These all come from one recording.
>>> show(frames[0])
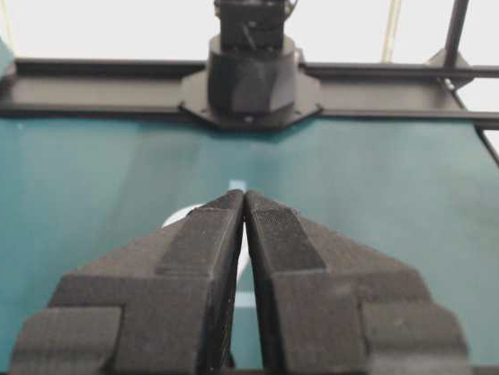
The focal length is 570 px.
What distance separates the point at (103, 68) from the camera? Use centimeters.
89.3

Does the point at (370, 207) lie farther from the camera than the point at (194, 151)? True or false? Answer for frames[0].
False

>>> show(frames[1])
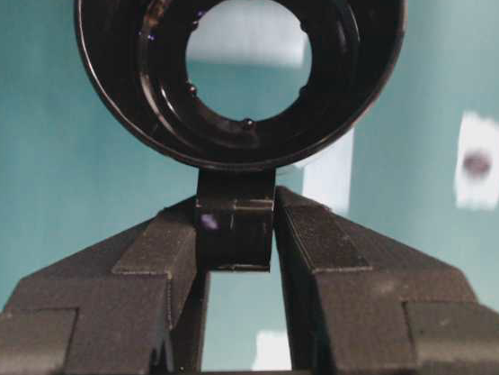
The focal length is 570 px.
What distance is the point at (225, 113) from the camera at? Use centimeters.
22.1

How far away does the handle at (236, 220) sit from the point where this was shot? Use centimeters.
12.5

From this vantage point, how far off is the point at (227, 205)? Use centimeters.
12.4

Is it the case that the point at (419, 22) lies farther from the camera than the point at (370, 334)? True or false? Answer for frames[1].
True

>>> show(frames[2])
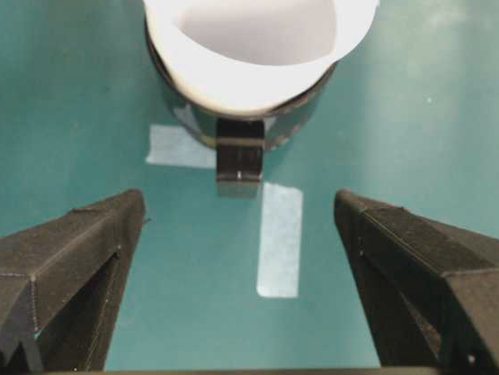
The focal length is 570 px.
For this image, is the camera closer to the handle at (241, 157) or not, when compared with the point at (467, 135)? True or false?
True

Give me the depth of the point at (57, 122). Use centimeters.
26.3

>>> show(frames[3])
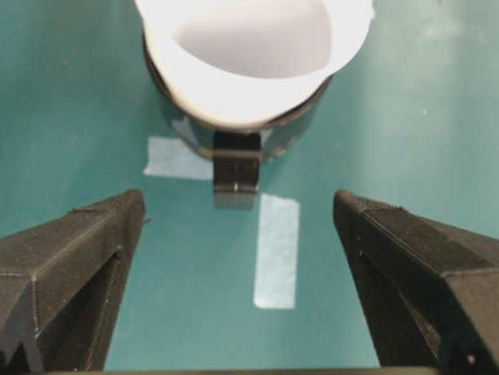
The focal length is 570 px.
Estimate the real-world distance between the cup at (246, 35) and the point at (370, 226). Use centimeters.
12.6

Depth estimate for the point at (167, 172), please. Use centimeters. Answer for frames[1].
22.3

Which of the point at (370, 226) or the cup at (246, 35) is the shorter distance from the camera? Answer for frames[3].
point at (370, 226)

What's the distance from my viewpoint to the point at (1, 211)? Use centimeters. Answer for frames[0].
58.7

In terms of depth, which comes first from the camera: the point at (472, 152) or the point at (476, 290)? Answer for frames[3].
point at (476, 290)

